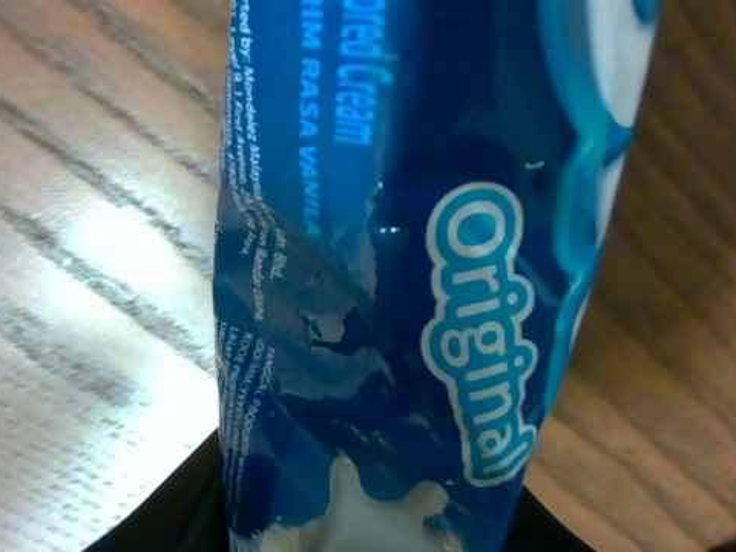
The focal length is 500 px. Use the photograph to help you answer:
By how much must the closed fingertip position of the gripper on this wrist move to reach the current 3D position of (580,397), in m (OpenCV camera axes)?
(0.051, -0.008, 0.011)

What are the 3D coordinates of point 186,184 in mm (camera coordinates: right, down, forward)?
(-30, -15, 81)

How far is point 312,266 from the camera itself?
2.11 inches

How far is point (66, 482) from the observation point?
102 mm

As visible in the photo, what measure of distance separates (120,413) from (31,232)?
39 millimetres

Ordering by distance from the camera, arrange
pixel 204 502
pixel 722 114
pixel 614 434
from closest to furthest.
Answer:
pixel 204 502 < pixel 722 114 < pixel 614 434

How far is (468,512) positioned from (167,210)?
6.5 cm

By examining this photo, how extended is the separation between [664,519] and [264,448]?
11.0 cm

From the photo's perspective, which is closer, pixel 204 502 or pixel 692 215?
pixel 204 502

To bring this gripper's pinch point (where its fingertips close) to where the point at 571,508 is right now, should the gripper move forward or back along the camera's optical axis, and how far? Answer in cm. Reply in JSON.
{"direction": "forward", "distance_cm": 2.3}

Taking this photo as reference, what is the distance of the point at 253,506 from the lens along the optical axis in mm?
65

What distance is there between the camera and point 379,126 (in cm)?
4.8

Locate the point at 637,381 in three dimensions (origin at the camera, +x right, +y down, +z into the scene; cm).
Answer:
(5.5, 2.2, 10.6)

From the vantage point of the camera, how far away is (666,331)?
10.2 cm

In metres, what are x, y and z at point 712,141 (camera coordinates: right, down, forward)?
(0.059, -0.023, 0.088)

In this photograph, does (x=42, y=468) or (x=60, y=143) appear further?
(x=42, y=468)

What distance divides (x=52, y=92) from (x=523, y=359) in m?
0.078

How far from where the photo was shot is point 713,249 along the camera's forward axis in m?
0.096

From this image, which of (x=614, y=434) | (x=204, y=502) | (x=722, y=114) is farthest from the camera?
(x=614, y=434)

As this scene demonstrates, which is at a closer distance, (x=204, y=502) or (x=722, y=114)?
(x=204, y=502)

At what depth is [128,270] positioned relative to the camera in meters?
0.086

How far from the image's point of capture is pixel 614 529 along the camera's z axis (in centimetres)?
12.2

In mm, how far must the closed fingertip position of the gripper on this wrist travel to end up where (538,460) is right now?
48

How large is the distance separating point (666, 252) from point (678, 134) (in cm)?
2.1

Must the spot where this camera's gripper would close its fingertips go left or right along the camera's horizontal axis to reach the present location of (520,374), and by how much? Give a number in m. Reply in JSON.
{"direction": "right", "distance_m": 0.023}

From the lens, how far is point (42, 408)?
9.5 cm
